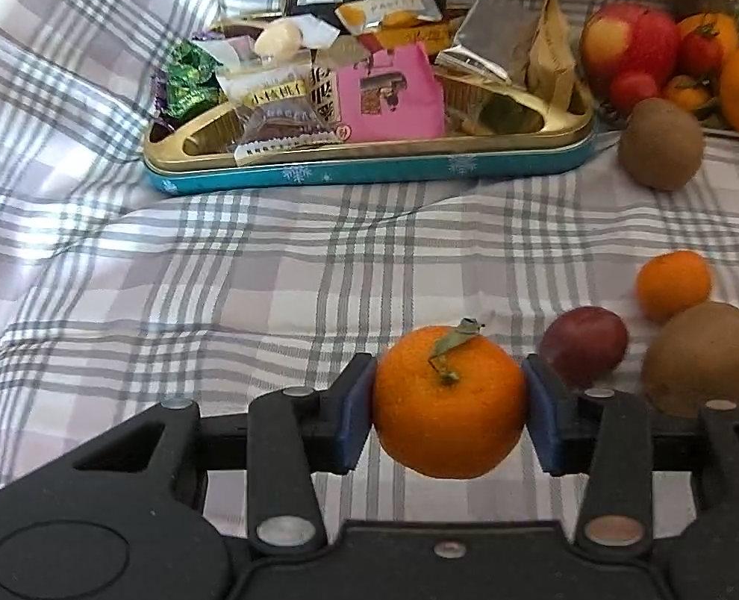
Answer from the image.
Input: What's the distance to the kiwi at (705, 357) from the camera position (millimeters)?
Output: 198 millimeters
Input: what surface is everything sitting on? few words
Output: grey and white plaid cloth
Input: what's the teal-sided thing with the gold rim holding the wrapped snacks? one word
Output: tin
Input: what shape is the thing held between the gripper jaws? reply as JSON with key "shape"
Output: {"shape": "round"}
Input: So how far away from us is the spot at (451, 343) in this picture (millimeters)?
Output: 131 millimeters
